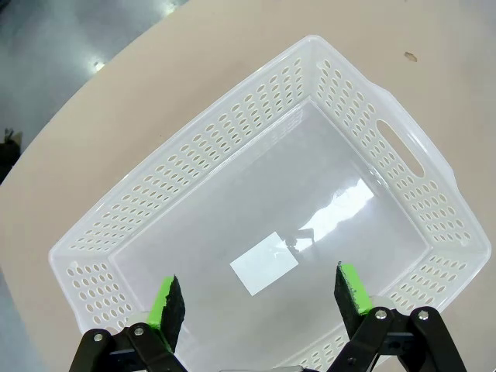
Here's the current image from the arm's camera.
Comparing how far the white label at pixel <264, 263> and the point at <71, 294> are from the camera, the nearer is the point at <71, 294>.
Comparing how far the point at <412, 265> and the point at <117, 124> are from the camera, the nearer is the point at <412, 265>.
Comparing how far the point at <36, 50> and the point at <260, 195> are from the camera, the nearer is the point at <260, 195>.
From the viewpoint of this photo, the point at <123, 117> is 279 mm away.
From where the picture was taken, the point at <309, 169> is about 257 mm away.
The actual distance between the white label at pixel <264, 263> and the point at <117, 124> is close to 208 mm.
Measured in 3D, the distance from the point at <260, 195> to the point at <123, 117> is 169 mm.
